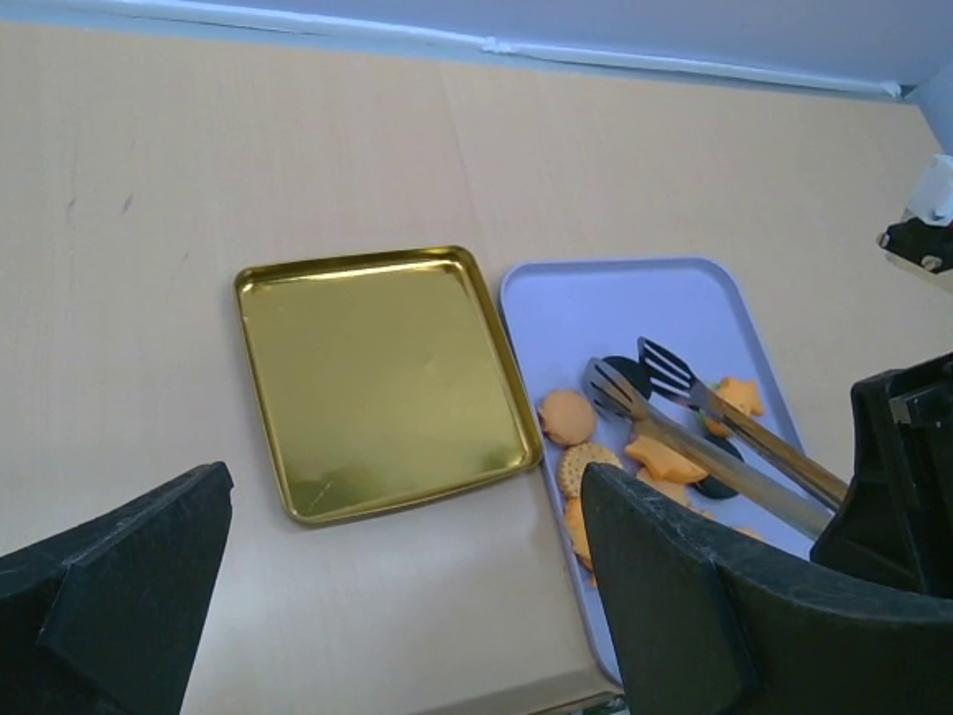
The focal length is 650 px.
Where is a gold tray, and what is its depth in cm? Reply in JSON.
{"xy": [395, 404], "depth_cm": 42.5}
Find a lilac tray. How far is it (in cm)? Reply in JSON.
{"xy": [570, 312], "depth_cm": 49.1}
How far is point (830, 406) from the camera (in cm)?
53.0
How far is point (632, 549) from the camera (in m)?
0.12
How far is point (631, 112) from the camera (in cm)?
59.8
